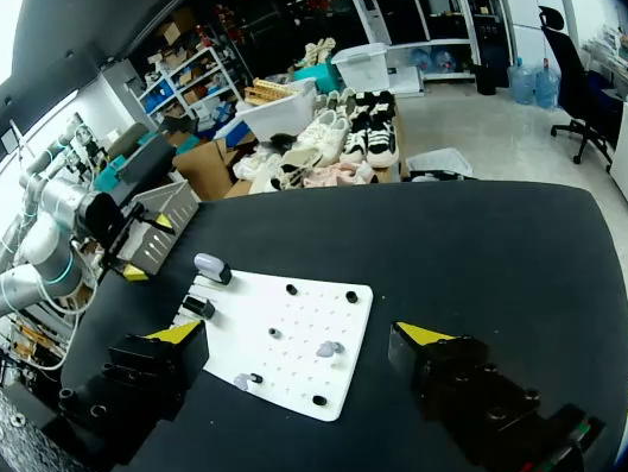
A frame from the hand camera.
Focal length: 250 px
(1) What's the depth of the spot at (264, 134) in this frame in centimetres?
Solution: Around 128.7 centimeters.
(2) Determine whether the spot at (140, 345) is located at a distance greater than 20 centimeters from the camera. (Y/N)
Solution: N.
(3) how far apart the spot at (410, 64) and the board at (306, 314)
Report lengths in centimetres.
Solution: Around 312.8 centimeters.
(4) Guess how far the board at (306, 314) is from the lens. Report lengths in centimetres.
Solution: Around 28.8 centimeters.
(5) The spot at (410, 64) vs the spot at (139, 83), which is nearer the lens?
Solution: The spot at (410, 64).
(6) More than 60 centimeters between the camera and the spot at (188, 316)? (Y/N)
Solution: N.
